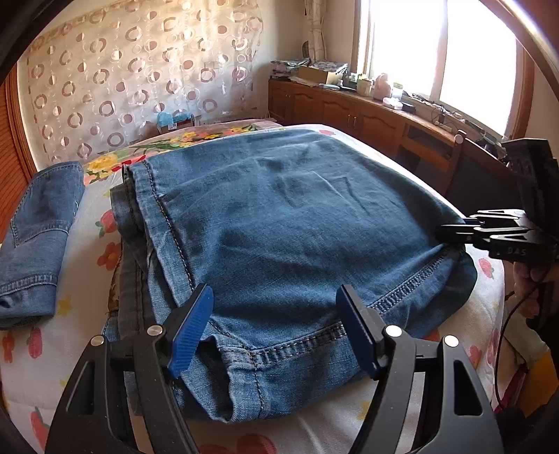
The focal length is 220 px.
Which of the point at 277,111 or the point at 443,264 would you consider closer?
the point at 443,264

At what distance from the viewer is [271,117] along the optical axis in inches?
77.24

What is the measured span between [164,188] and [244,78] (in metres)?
2.018

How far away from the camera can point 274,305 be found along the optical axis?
10.8 cm

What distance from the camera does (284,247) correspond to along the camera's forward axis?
13.0cm

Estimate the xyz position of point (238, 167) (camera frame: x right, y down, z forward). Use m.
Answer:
(-0.030, -0.059, 0.177)

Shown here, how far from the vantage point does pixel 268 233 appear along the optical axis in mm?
134

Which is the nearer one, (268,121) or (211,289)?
(211,289)

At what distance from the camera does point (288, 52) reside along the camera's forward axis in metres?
1.587

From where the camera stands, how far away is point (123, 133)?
134.1 centimetres

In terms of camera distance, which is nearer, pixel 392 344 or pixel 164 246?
pixel 392 344

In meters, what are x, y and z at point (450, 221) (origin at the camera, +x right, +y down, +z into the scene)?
(0.168, -0.014, 0.156)

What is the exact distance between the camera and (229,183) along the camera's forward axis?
0.527 ft

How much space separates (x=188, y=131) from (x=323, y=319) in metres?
1.328

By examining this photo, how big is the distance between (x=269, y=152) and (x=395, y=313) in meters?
0.179

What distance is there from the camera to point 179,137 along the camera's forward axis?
3.485 ft

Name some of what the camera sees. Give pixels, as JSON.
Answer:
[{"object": "circle-patterned sheer curtain", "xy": [140, 70]}]

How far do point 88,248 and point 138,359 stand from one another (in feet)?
0.634
